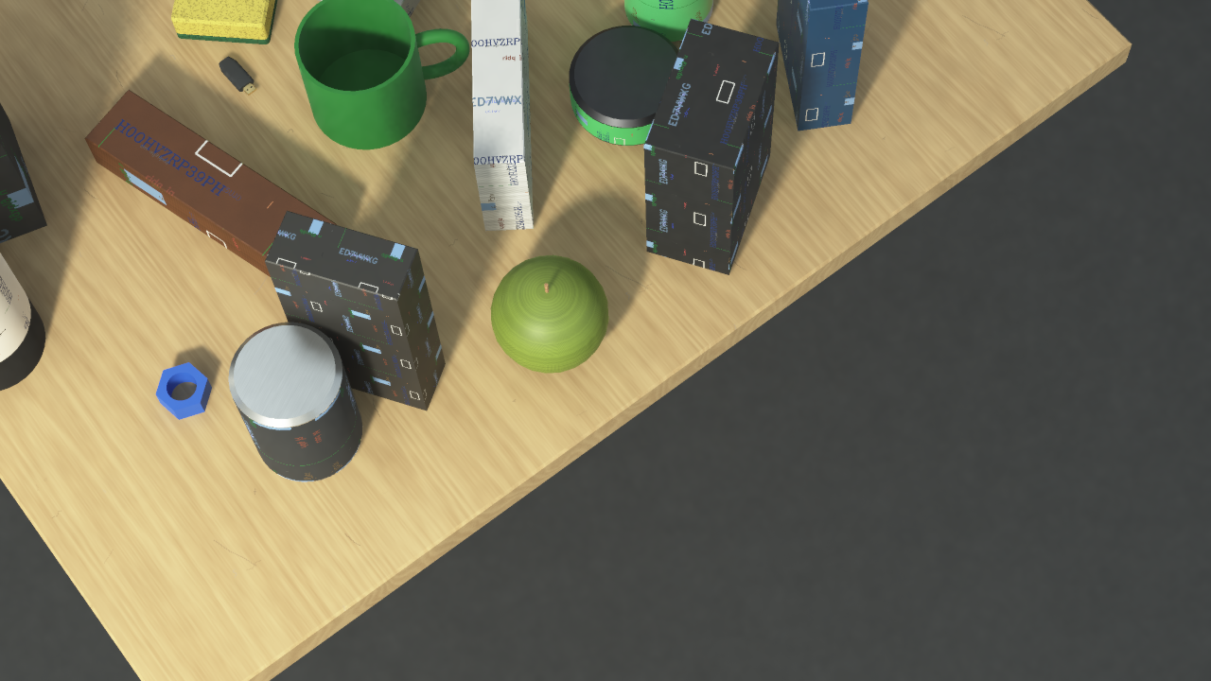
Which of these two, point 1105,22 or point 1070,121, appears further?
point 1070,121

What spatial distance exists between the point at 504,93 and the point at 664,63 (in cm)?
14.2

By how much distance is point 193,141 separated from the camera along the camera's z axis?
160.4 centimetres

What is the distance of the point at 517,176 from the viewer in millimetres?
1536

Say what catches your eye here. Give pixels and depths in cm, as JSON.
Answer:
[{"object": "plug", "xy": [237, 76], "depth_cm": 166.1}, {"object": "box", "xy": [710, 146], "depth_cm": 145.3}]

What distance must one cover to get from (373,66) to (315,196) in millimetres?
112

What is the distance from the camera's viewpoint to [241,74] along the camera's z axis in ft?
5.45

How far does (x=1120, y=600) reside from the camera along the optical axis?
2125 millimetres

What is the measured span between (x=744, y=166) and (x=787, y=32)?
0.17 m

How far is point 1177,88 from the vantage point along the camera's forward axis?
2345 mm

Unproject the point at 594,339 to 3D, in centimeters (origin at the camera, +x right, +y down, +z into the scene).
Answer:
(-0.7, -0.1, 152.3)

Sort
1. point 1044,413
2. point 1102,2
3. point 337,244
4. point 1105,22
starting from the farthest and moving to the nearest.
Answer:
point 1102,2 > point 1044,413 > point 1105,22 > point 337,244

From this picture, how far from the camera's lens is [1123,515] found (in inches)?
85.01

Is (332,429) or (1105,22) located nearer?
(332,429)

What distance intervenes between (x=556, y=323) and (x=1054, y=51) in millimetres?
442

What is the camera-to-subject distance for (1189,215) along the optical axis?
2285 mm

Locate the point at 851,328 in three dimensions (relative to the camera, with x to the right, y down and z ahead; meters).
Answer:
(0.245, -0.012, 2.246)

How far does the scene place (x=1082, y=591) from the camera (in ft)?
6.99
